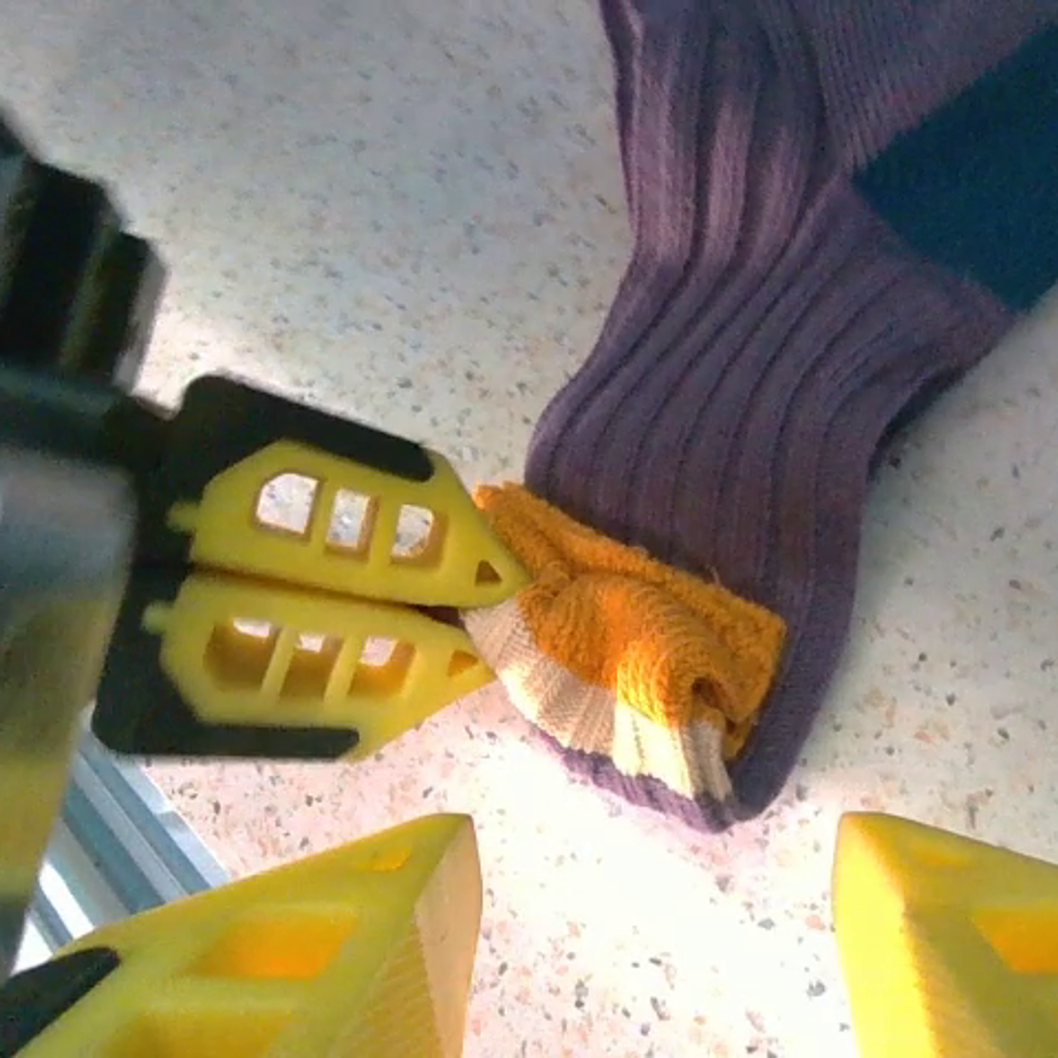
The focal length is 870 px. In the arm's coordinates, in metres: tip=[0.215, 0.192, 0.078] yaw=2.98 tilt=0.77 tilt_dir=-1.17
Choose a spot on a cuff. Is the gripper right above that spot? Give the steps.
Cuff: pixel (640, 640)
Going straight down, the gripper lands at: (836, 787)
Offset right in the image ≈ -0.024 m
Offset up in the image ≈ 0.025 m
Image right, in the arm's axes = (cos(yaw), sin(yaw)) = (cos(2.98), sin(2.98)) = (-0.987, 0.161)
Image up, in the arm's axes = (-sin(yaw), cos(yaw)) = (-0.161, -0.987)
Move = offset right × image right + offset up × image up = -0.024 × (-0.987, 0.161) + 0.025 × (-0.161, -0.987) = (0.020, -0.029) m
New position = tip + move = (0.215, 0.192) + (0.020, -0.029) = (0.235, 0.163) m
Length of the move = √(0.020² + (-0.029)²) = 0.035 m
Lined up (within 0.02 m)? 0.035 ≥ 0.02, so no
